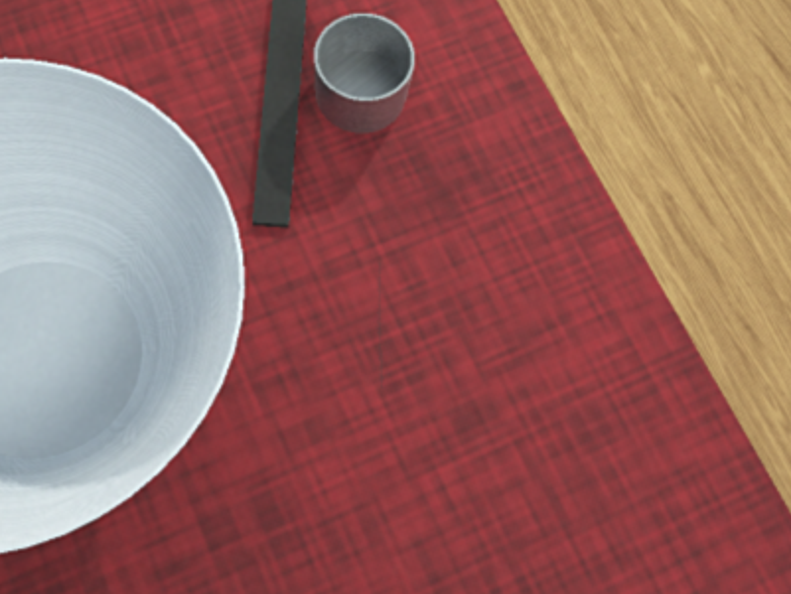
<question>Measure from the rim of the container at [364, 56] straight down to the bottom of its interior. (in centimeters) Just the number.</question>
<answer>2.3</answer>
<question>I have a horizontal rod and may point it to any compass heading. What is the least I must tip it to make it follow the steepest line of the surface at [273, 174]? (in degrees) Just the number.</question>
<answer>0</answer>
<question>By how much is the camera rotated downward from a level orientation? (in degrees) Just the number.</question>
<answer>70</answer>
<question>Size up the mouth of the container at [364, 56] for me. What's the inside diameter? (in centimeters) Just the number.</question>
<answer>3.5</answer>
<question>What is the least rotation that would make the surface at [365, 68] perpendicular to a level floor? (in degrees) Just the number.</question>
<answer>90</answer>
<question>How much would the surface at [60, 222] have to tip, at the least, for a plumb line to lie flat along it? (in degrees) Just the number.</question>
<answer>35</answer>
